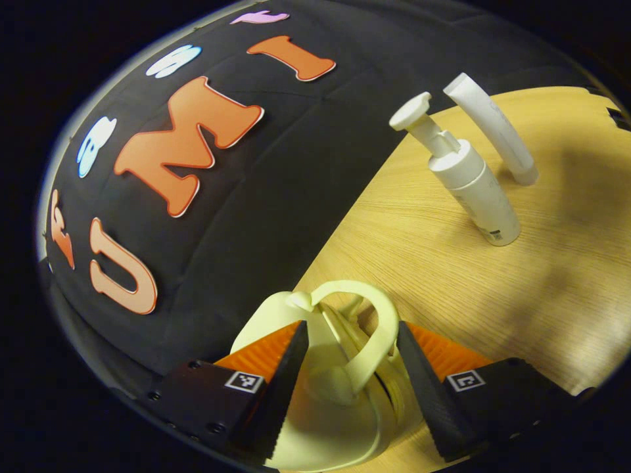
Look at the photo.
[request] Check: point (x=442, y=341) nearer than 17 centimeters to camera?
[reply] yes
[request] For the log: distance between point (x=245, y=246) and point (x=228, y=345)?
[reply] 46.3 centimeters
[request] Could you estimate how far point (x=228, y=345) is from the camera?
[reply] 65.7 centimeters
